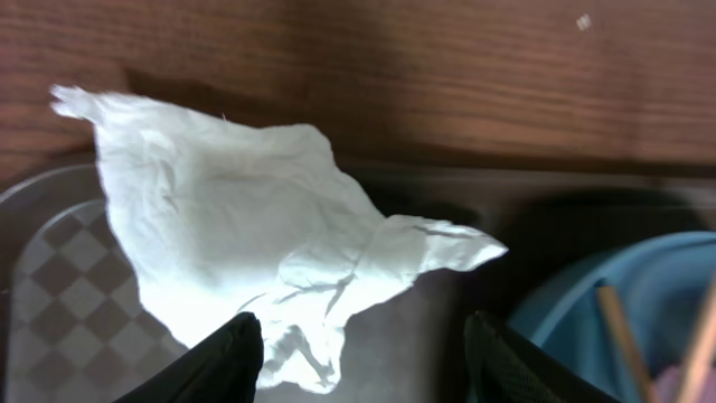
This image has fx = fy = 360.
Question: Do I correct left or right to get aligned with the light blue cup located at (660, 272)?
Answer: Relative to the gripper, the light blue cup located at (660, 272) is on the right.

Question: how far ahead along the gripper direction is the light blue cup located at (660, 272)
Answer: For the fingertips to be even with the light blue cup located at (660, 272), the arm must advance 0.072 metres.

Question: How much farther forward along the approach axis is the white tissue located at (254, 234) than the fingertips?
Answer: The fingertips would come level with the white tissue located at (254, 234) after a forward move of 0.041 metres.

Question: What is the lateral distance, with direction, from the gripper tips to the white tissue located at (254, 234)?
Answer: Taken left-right from the claw, the white tissue located at (254, 234) is located 0.038 metres to the left.

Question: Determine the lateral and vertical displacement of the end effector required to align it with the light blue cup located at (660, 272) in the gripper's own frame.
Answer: The sideways and vertical offset from the gripper's axis to the light blue cup located at (660, 272) is 0.146 metres to the right and 0.036 metres down.

